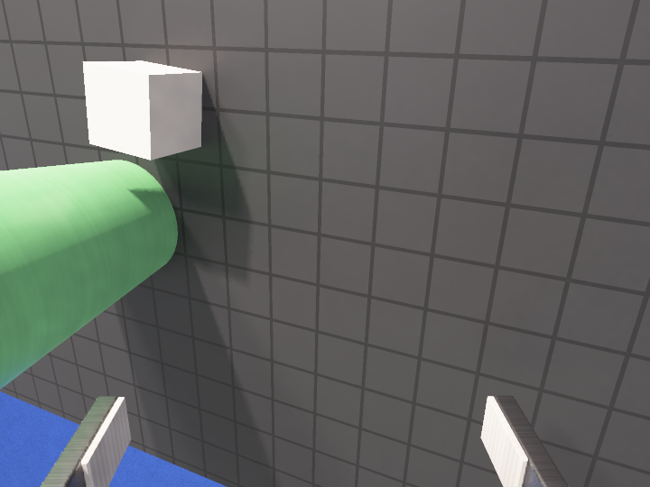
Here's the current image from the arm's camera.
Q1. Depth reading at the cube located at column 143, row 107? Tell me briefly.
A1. Close to 15.5 cm.

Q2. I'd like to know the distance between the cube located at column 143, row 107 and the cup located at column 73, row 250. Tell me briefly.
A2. That's roughly 5.1 cm.

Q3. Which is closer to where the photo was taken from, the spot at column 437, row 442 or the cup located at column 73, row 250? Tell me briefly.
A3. It's the cup located at column 73, row 250.

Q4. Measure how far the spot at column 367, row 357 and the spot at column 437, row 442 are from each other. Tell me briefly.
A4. That's roughly 4.3 cm.

